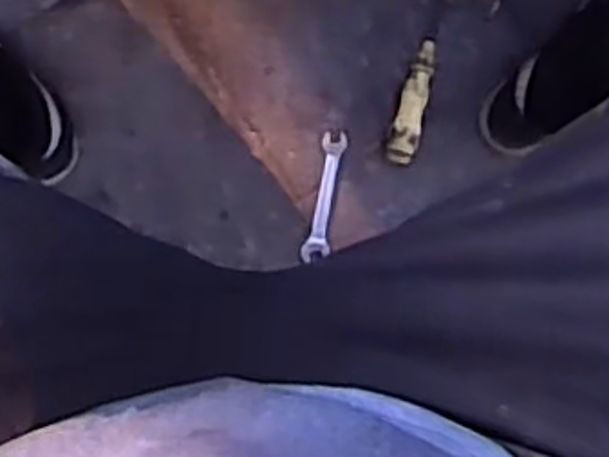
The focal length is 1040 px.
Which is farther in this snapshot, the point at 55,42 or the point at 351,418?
the point at 55,42

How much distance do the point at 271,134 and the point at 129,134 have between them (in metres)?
0.15

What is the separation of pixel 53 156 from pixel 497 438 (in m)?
0.57

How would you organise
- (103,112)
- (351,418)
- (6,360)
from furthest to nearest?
(103,112), (6,360), (351,418)

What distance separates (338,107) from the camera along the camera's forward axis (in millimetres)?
1093

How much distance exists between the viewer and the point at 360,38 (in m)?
1.09

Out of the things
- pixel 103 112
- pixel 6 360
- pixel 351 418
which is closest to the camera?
pixel 351 418

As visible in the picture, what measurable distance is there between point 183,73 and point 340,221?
224 millimetres

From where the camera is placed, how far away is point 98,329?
1.942ft

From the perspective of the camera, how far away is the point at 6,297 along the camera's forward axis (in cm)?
58.0

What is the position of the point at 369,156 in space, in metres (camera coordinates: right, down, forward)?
(0.068, -0.076, 1.091)

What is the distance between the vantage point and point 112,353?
59.2cm

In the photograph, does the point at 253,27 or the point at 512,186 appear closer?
the point at 512,186

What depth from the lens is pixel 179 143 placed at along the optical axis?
106.1 centimetres

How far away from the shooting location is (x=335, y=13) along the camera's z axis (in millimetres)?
1095

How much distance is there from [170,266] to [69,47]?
538 mm

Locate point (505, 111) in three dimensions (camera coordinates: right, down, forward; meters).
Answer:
(0.203, -0.119, 1.057)

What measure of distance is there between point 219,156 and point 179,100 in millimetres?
71

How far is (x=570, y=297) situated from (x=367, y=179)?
51.8cm

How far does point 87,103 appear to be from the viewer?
1.07 metres

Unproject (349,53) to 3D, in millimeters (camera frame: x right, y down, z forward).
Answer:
(48, -185, 1096)

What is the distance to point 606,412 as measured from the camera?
23.56 inches

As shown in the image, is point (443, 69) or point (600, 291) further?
point (443, 69)
